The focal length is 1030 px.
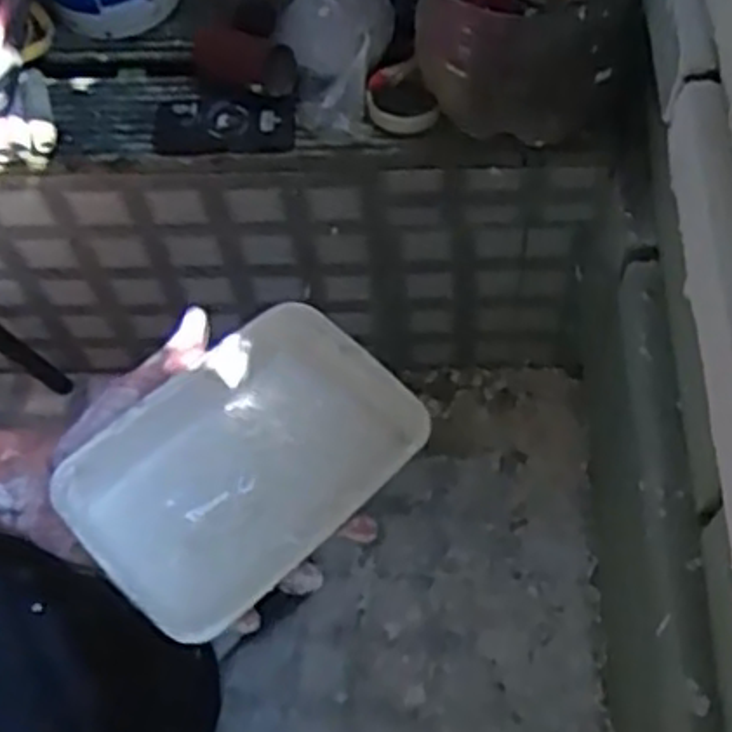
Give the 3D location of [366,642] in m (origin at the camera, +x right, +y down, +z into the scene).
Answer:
(0.001, 0.400, 1.498)

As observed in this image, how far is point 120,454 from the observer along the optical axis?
523 millimetres

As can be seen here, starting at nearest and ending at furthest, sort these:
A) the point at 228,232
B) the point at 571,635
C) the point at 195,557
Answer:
1. the point at 195,557
2. the point at 228,232
3. the point at 571,635

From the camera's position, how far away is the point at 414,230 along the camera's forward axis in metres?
1.33

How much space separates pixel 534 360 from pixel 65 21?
2.738ft

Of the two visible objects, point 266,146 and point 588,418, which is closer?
point 266,146

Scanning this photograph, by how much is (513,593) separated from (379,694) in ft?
0.79

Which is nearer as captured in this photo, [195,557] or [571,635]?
[195,557]

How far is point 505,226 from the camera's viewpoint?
1315mm

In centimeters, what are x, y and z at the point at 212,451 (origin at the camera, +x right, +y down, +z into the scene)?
(-7.9, 4.4, 53.8)

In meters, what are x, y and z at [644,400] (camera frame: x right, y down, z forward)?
(0.308, 0.038, 1.127)

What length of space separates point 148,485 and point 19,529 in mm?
69

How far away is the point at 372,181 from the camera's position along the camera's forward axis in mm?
1249

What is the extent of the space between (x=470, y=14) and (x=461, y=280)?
0.46 meters

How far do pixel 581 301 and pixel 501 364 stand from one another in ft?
0.71

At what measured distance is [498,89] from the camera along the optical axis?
1.10m

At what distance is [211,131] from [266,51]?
0.12 m

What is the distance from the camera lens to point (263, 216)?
130.3cm

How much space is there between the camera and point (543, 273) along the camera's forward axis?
1.40 m

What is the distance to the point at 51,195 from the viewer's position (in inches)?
49.44

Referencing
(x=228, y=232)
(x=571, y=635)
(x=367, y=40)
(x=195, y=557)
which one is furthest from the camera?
(x=571, y=635)

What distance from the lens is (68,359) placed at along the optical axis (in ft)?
5.30

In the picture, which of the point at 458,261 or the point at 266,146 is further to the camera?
the point at 458,261
